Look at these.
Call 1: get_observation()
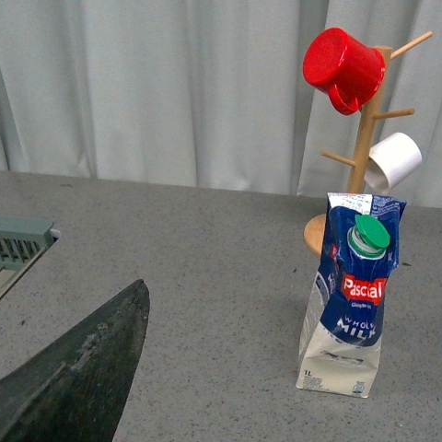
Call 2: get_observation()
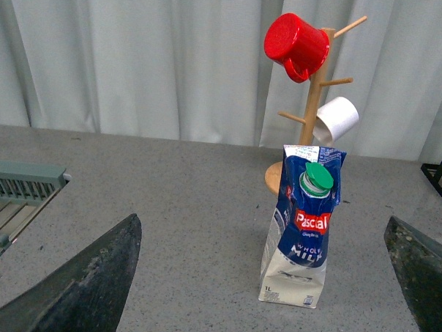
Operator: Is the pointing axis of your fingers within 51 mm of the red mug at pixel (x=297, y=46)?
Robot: No.
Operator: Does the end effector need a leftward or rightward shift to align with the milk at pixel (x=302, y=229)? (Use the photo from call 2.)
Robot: Looks like right.
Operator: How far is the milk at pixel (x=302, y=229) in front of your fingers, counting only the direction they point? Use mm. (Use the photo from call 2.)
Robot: That'd be 136 mm.
